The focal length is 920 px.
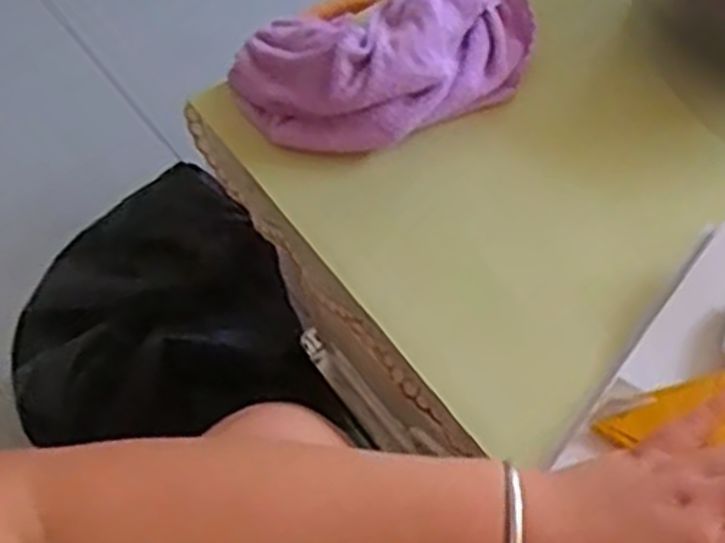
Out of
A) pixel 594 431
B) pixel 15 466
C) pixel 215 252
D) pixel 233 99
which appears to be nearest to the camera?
pixel 15 466

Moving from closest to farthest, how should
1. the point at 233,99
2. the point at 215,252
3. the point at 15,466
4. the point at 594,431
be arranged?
the point at 15,466 → the point at 594,431 → the point at 233,99 → the point at 215,252

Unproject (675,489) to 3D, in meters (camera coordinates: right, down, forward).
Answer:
(0.145, 0.101, 0.408)

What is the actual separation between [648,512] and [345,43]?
1.199ft

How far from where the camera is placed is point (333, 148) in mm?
636

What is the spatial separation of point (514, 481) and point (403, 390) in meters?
0.19

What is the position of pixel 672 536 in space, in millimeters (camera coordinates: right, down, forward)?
(137, 117, 391)

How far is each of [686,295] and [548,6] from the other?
0.27 meters

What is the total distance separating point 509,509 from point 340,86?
31.6 centimetres

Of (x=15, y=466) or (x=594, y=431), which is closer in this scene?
(x=15, y=466)

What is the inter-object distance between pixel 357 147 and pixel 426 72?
0.230 ft

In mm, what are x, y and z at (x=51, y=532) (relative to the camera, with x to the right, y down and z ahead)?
(-113, 97, 365)

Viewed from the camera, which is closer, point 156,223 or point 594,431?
point 594,431

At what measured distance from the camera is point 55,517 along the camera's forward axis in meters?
0.37

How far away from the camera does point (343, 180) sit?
0.65 m

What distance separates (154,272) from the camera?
964mm

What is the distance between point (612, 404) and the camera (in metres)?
0.50

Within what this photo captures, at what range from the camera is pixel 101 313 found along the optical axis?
0.97m

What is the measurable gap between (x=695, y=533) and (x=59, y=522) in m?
0.26

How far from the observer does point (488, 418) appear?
0.67 meters

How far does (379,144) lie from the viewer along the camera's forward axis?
633mm

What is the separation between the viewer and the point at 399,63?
60.9 cm

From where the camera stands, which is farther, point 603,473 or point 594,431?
point 594,431
